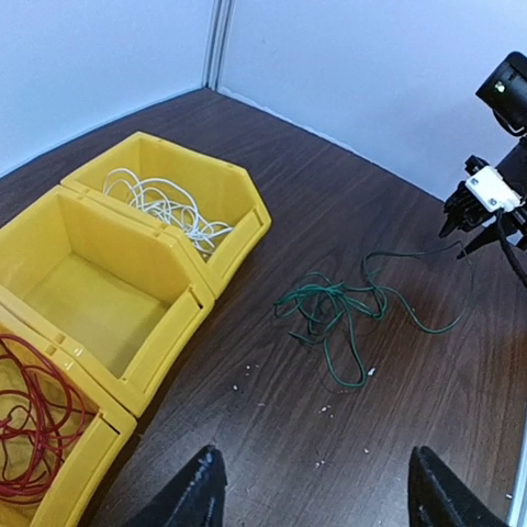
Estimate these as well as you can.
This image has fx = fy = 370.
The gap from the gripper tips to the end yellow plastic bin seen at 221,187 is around 32.2 centimeters.
